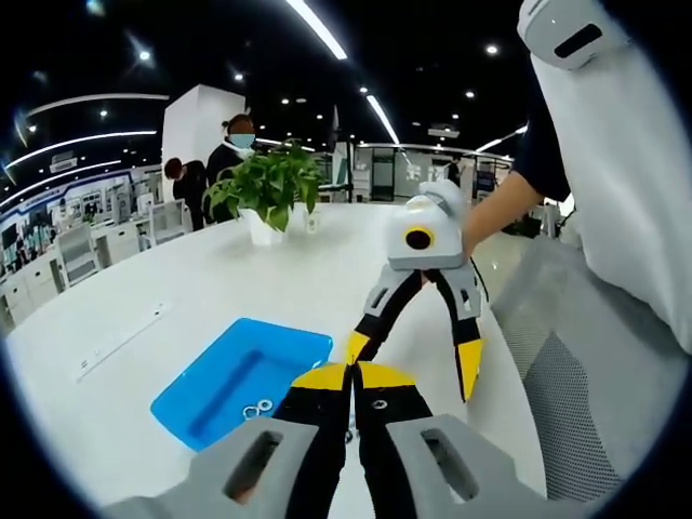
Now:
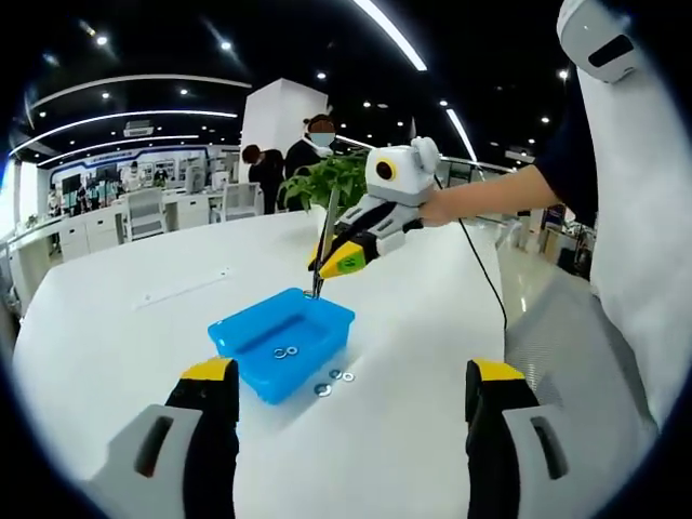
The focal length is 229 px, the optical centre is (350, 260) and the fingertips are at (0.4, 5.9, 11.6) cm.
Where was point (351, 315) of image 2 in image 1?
[329, 341]
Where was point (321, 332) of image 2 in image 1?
[290, 369]
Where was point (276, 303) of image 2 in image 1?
[226, 343]
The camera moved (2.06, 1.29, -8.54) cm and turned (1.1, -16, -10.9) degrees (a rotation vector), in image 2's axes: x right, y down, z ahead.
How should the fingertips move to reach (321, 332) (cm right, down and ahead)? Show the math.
Same point in image 1: (290, 369)
Lens distortion: too large to triangulate
Depth by eye ≈ 34.0 cm
Right of the camera ≈ -4.4 cm
Down from the camera ≈ 11.1 cm
Offset = (right, down, depth) - fingertips = (-4.4, 11.1, 34.0) - (0.4, 5.9, 11.6) = (-4.8, 5.2, 22.4) cm
If I closed now, would that point be between the fingertips? no
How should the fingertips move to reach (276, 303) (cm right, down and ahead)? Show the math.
Same point in image 1: (226, 343)
Lens distortion: too large to triangulate
Depth by eye ≈ 33.4 cm
Right of the camera ≈ -11.3 cm
Down from the camera ≈ 6.5 cm
Offset = (right, down, depth) - fingertips = (-11.3, 6.5, 33.4) - (0.4, 5.9, 11.6) = (-11.7, 0.6, 21.8) cm
If I closed now, would that point be between the fingertips? no
